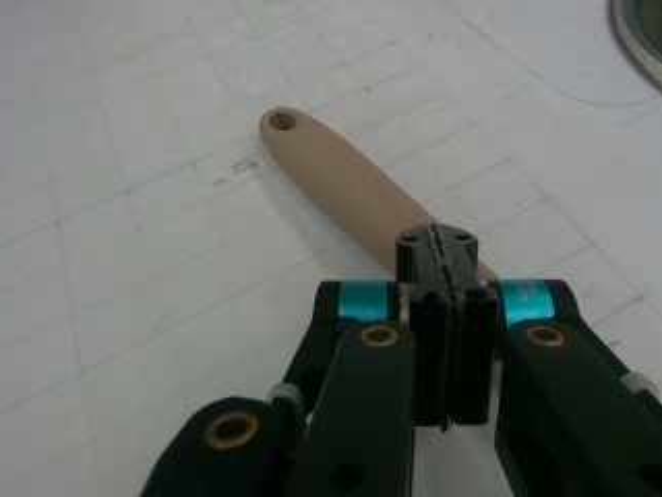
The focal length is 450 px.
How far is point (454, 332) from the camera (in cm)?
7.5
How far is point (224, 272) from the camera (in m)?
0.131
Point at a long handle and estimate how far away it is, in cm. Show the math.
Location: (342, 181)
Opposite edges: (318, 204), (363, 155)
Apparent size = √((363 - 318)² + (204 - 155)²) = 67 px
Physical size ≈ 2.0 cm
Distance from the camera = focal length · physical size / apparent size = 450 · 2.0 / 67 = 13.4 cm
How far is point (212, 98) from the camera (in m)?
0.174
